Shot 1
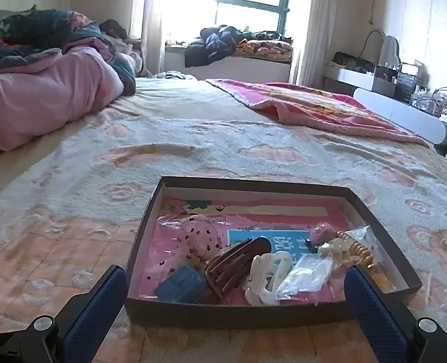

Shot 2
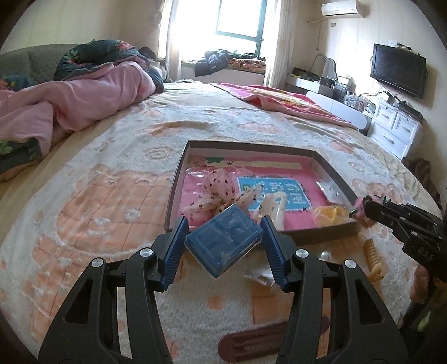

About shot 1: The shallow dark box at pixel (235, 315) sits 0.196 m from the camera.
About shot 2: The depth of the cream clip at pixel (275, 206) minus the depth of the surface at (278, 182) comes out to -0.085 m.
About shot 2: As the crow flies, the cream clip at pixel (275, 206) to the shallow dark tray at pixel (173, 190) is 0.135 m.
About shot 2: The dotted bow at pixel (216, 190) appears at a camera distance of 0.232 m.
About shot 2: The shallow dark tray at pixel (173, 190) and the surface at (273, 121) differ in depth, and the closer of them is the shallow dark tray at pixel (173, 190).
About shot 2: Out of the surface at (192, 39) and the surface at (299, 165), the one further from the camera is the surface at (192, 39).
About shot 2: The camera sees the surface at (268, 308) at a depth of 0.131 m.
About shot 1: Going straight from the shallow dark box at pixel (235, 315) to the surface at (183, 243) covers 0.094 m.
